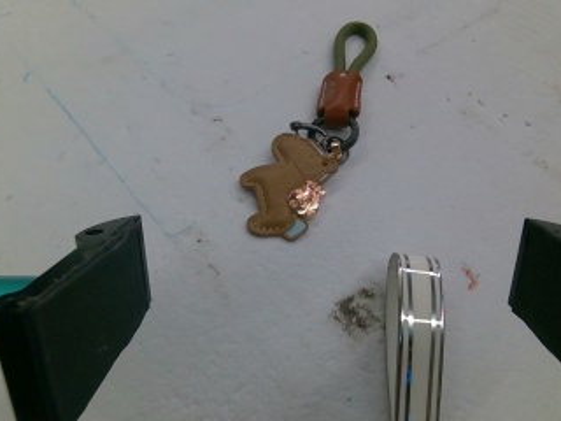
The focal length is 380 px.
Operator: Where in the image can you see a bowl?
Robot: I'd need a view that shows the bowl, and this one doesn't.
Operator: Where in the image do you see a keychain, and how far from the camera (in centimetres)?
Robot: column 305, row 171, 18.4 cm
